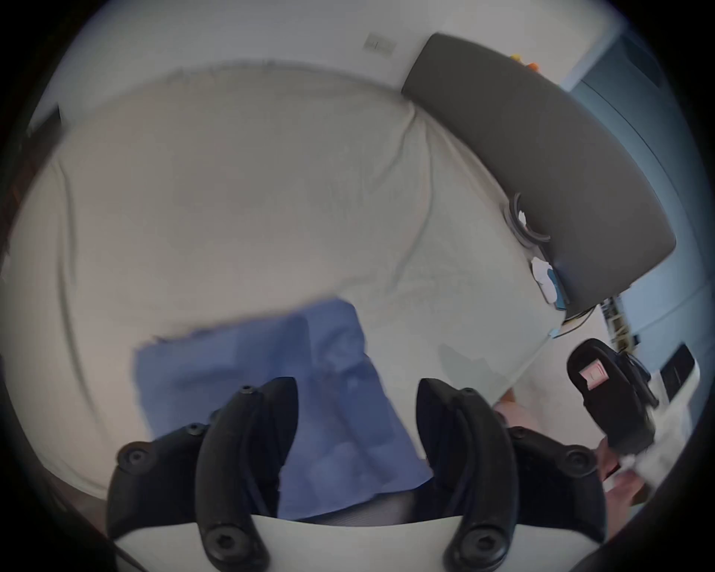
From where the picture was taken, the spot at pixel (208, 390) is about 149 millimetres away.
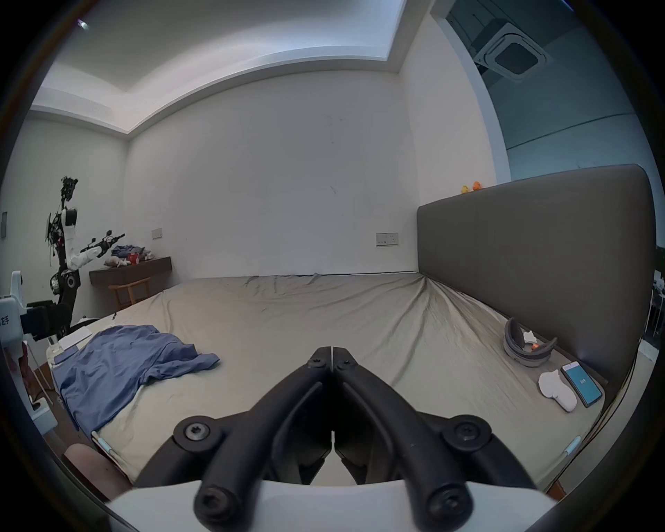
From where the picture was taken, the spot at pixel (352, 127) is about 1292 millimetres away.
